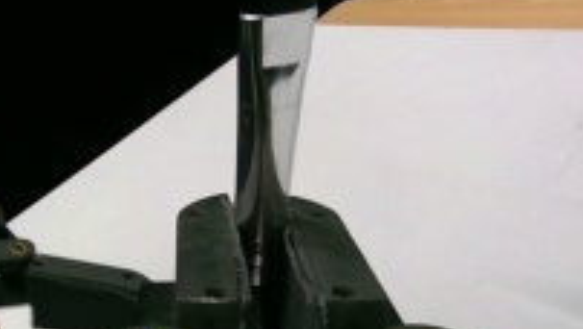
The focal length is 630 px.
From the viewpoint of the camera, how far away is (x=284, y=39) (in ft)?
0.272

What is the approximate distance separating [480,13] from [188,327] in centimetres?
53.6

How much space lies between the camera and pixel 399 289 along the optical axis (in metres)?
0.304

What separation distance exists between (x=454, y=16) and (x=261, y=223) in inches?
20.49

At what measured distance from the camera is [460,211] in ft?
1.108

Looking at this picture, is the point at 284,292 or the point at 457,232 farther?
the point at 457,232

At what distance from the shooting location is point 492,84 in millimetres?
428

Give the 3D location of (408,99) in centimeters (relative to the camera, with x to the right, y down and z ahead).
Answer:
(7.8, -4.3, 44.9)

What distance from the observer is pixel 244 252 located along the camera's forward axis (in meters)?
0.096

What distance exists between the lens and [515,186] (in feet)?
1.111

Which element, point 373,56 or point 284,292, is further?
point 373,56

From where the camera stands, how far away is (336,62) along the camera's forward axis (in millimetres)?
541

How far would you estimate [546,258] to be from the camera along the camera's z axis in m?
0.292

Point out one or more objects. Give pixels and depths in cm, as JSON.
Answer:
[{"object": "makeup brush", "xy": [269, 125], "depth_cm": 8.7}]

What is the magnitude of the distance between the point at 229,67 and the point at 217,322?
55.9 cm

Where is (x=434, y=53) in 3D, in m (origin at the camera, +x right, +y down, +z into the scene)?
(0.103, -0.081, 0.491)

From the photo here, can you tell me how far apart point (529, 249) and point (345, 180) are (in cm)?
12.5

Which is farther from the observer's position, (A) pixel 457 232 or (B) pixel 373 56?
(B) pixel 373 56
